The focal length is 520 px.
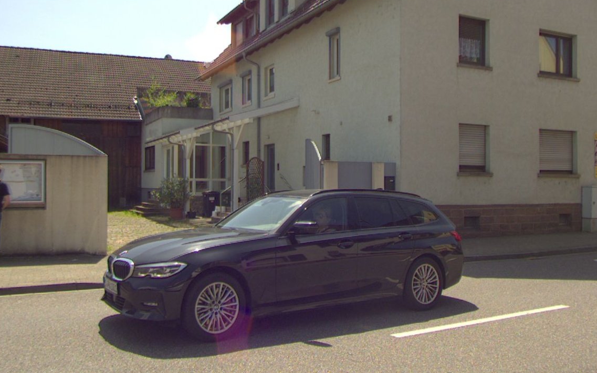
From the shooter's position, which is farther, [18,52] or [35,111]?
[18,52]

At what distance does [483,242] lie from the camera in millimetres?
13644

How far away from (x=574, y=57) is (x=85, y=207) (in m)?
15.5

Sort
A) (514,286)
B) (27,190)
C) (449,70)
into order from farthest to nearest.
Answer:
(449,70) → (27,190) → (514,286)

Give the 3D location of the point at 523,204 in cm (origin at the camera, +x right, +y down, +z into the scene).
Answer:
(663, 50, 1622)

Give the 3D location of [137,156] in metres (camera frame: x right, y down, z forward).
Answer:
(-9.17, -1.65, 28.50)

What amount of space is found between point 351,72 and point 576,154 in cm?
781

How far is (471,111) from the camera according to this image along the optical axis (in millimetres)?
15187

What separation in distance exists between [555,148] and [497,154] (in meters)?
2.72

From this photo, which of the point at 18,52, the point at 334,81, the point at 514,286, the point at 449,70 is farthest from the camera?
the point at 18,52

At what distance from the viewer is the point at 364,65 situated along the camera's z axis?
14953mm

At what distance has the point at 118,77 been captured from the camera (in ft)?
103

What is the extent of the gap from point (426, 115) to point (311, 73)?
473 cm

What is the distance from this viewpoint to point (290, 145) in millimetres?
18755

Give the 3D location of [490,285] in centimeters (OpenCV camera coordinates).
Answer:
(284, 142, 815)

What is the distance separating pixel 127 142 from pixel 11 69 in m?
8.43

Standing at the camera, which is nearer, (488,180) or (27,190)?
(27,190)

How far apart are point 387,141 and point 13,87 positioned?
2269 centimetres

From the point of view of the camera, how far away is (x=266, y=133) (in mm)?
20347

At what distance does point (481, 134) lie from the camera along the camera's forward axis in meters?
15.6

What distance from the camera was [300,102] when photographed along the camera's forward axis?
18.0m

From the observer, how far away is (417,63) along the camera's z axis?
14.2 m

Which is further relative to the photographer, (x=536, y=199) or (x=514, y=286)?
(x=536, y=199)
